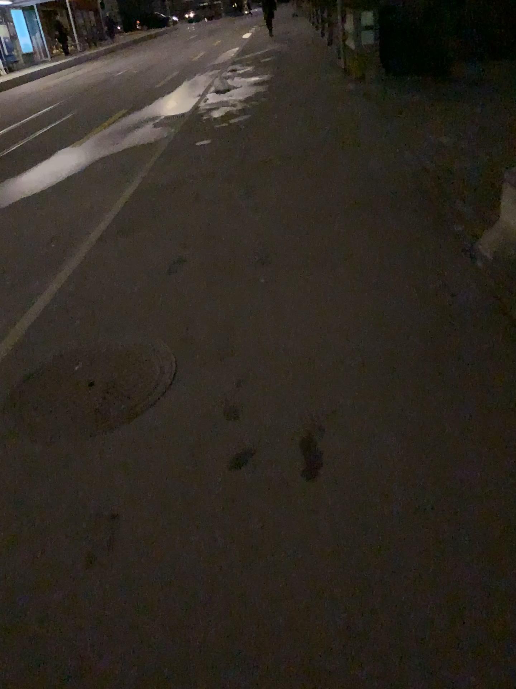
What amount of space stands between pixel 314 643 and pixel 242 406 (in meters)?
0.97

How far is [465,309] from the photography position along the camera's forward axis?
8.22ft

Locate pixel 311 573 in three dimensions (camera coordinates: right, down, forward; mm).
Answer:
(145, 621, 1501)

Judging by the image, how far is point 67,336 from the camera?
293 cm

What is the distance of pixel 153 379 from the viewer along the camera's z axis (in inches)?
96.0

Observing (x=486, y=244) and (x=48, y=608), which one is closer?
(x=48, y=608)

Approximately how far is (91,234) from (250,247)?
5.24 ft

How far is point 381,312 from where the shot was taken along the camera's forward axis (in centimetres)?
261

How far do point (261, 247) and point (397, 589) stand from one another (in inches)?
96.3

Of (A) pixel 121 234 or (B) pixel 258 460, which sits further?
(A) pixel 121 234

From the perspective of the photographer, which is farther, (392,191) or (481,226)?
(392,191)

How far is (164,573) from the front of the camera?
1.58 metres

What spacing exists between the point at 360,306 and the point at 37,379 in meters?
1.53

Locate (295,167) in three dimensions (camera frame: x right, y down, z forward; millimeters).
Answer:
(339, -1480, 4965)

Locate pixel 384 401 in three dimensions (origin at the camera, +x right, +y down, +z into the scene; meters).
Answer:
(0.46, 0.23, 2.06)

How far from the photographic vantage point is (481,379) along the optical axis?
81.3 inches

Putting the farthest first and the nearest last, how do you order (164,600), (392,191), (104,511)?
(392,191), (104,511), (164,600)

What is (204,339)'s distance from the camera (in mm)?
2656

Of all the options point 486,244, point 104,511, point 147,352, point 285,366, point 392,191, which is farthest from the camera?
point 392,191

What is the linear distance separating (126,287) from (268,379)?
1399mm

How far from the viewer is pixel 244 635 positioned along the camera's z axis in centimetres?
138

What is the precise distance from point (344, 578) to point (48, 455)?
1206 millimetres

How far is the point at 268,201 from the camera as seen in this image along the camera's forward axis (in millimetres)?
4285
